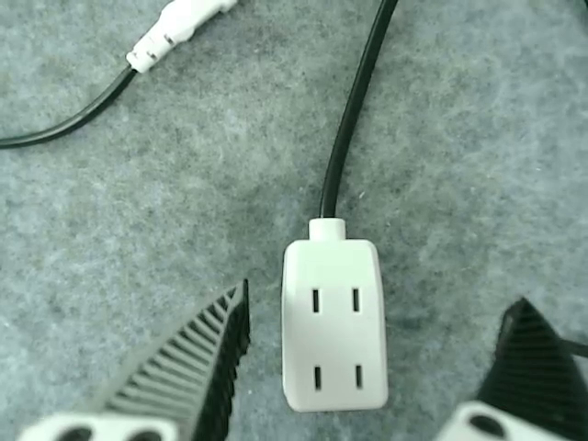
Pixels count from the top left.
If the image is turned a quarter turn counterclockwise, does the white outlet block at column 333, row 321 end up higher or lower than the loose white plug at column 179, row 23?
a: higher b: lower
a
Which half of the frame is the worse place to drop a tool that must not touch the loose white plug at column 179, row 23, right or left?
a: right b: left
b
